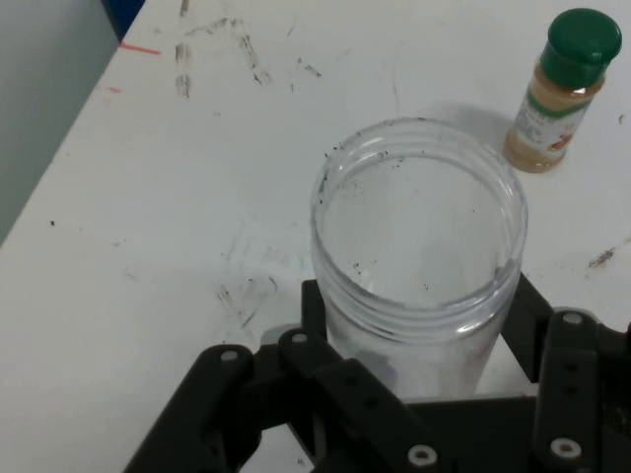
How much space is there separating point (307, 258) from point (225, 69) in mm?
160

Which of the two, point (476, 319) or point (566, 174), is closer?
point (476, 319)

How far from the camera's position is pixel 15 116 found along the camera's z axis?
0.544 metres

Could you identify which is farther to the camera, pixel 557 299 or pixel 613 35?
pixel 557 299

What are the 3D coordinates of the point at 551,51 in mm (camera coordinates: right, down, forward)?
(119, -93, 304)

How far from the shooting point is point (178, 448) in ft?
0.351

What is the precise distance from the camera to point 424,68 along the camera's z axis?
418 millimetres

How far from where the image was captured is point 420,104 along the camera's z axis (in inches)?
15.89

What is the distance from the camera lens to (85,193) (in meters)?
0.378

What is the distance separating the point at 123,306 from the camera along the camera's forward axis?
0.341 metres

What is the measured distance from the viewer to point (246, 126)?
0.399 m

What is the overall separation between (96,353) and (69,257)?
0.064 m

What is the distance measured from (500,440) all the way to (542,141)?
0.916 feet

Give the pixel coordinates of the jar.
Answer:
[419,222]

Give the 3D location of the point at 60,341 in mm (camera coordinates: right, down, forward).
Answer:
(-142, 59, 333)

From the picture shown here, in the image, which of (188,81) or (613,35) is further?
(188,81)

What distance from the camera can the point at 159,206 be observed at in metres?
0.371

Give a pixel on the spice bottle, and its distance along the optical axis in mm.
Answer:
[561,88], 313 mm

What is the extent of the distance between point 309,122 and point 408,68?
0.273ft
